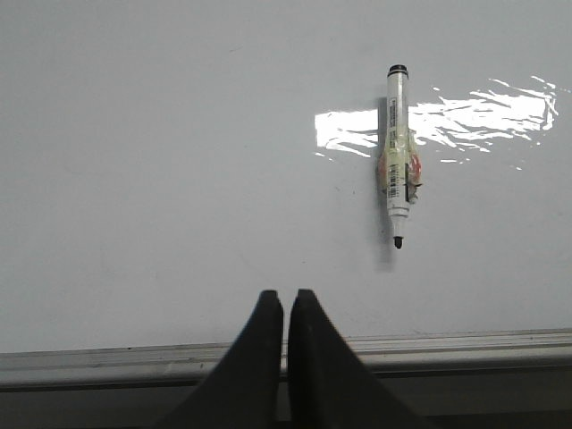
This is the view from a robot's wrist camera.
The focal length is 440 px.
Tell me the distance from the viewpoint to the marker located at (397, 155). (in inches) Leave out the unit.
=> 11.8
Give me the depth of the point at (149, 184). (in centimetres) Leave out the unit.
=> 32.6
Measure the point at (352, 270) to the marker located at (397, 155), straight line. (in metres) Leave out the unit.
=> 0.084
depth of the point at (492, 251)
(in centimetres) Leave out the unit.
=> 30.4
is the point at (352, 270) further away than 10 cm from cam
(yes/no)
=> Yes.
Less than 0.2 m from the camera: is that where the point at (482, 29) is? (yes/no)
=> No.
